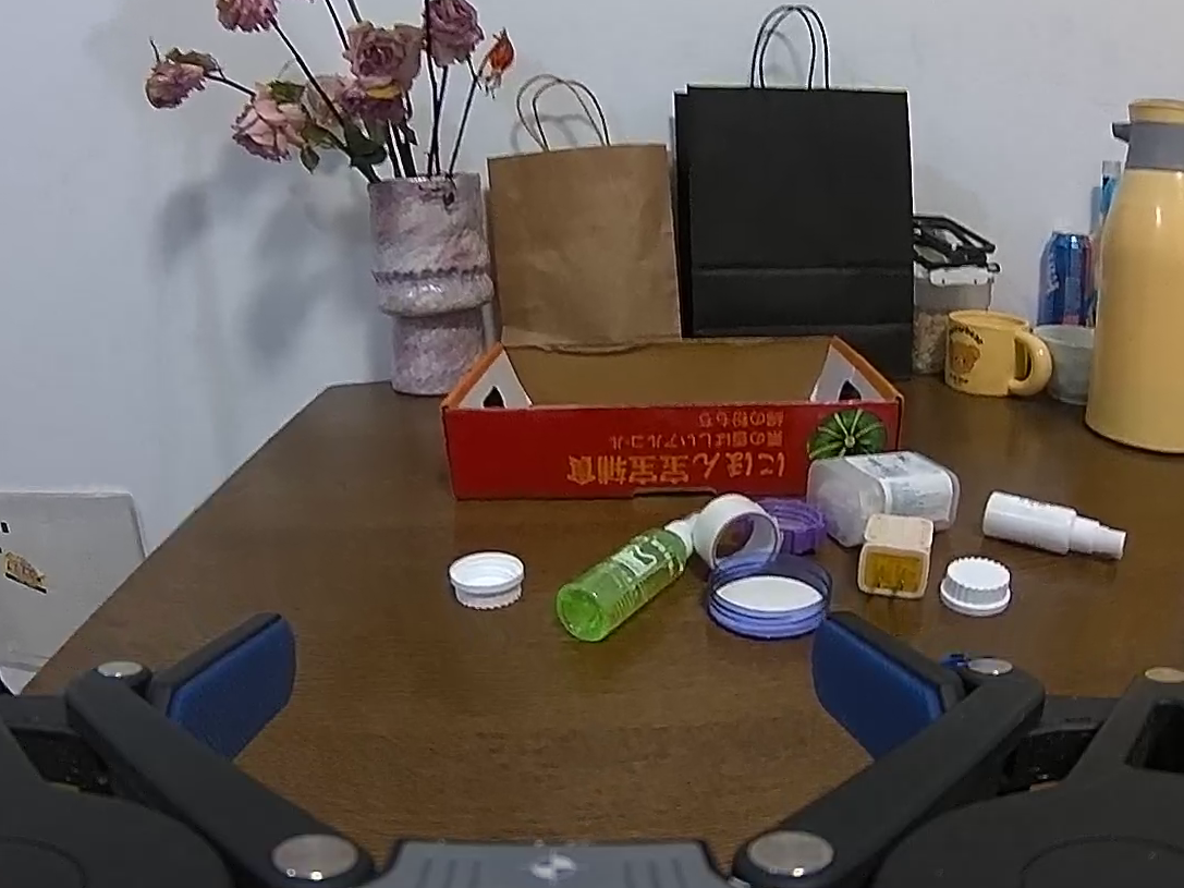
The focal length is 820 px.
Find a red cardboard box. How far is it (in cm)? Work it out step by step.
Position in the image: (660, 416)
Edge pixels: (442, 420), (900, 414)
Apparent span = √((900 − 442)² + (420 − 414)²) = 458 px
Physical span ≈ 32.6 cm
Distance = focal length × physical span ÷ apparent span = 820 × 32.6 ÷ 458 = 58.4 cm
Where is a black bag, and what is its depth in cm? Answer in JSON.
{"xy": [793, 185], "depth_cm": 82.1}
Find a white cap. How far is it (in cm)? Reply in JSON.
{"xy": [975, 584], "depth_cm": 39.3}
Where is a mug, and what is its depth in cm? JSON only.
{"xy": [993, 348], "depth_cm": 77.2}
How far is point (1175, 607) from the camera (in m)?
0.359
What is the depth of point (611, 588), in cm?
39.9
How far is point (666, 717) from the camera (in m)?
0.338
